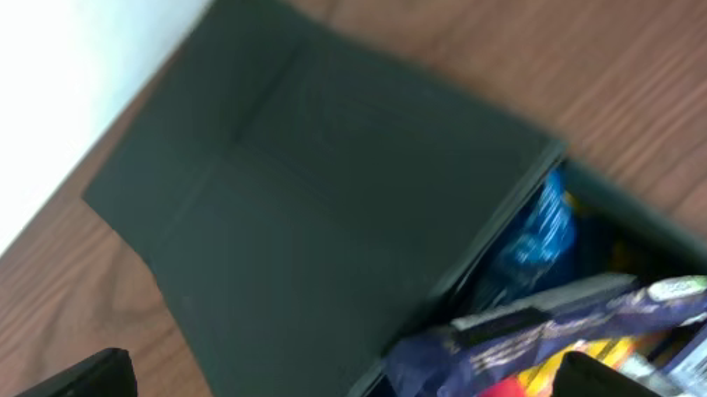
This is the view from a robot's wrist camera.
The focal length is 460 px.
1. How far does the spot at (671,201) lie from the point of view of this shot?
approximately 9.6 inches
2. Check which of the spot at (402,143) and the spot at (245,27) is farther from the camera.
the spot at (245,27)
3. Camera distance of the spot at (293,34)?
approximately 11.7 inches
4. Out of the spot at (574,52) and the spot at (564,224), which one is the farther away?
the spot at (574,52)
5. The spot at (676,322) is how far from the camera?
approximately 7.3 inches
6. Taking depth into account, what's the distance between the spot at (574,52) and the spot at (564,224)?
approximately 4.5 inches
